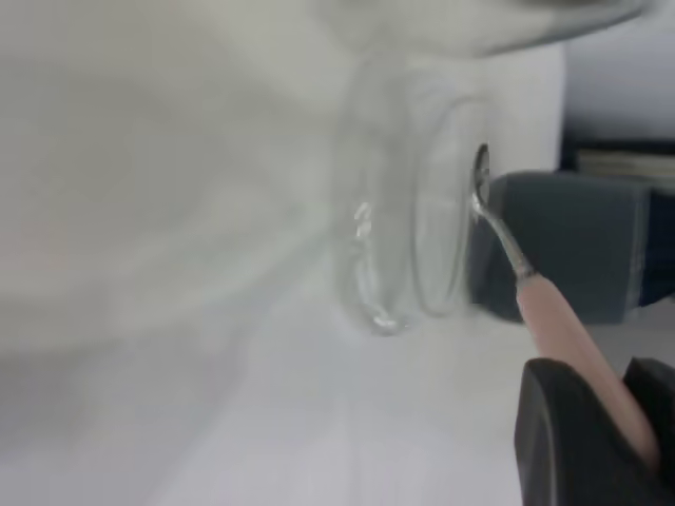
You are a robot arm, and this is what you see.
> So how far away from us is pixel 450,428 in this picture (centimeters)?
38.4 cm
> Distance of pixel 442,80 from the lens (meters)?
0.303 m
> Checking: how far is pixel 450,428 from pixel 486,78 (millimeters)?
213 mm
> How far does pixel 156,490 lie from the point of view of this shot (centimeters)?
13.6 cm
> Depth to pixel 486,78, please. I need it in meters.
0.397 m
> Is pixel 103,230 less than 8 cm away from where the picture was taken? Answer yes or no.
no
